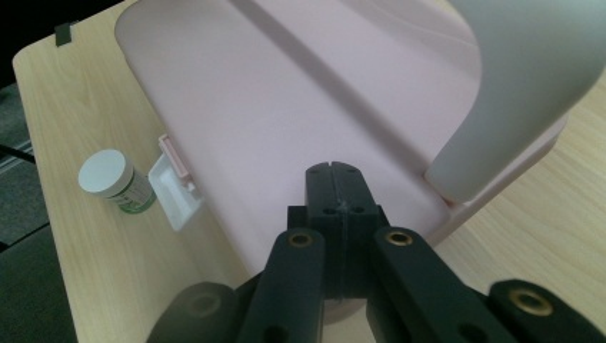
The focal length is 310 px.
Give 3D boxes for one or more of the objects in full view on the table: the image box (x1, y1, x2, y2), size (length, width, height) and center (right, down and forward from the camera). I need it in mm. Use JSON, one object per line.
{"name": "white-capped bottle", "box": [79, 150, 156, 213], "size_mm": [39, 39, 54], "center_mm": [-161, 12, 279]}

